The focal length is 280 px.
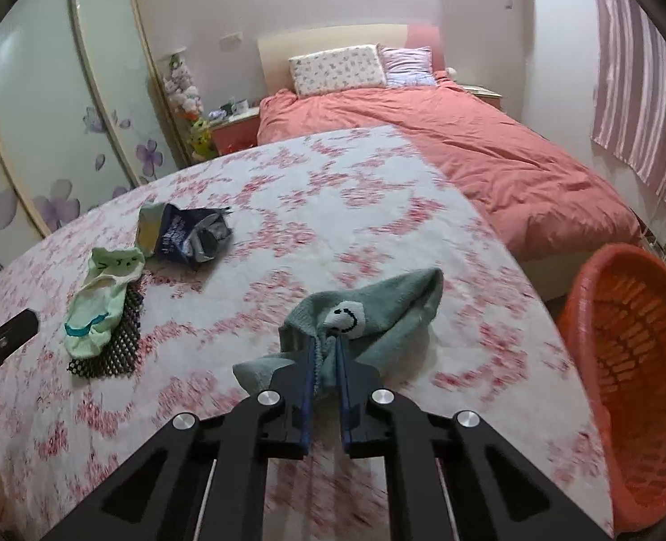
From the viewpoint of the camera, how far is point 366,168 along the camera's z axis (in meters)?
0.28

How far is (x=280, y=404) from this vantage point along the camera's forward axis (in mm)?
71

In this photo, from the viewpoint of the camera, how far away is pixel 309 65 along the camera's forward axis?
5.215 ft

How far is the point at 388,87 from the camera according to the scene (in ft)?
5.49

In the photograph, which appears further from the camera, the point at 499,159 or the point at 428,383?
the point at 499,159

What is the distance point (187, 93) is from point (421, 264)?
2.28 metres

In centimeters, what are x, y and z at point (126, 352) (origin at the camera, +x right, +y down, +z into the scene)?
(-14.9, 5.9, 15.3)

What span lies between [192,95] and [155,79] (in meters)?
0.42

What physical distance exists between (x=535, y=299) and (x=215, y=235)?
23.5cm

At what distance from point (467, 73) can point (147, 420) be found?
2925 mm

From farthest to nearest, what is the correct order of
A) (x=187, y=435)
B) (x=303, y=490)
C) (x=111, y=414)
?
(x=111, y=414), (x=303, y=490), (x=187, y=435)

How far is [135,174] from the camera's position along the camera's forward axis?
4.407 ft

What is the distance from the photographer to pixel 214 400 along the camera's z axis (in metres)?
0.13

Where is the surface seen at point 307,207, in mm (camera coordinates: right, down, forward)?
(-22, -56, 240)

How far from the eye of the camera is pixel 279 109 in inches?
59.93

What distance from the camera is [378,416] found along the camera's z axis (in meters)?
0.07

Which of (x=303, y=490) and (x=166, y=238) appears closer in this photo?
(x=303, y=490)
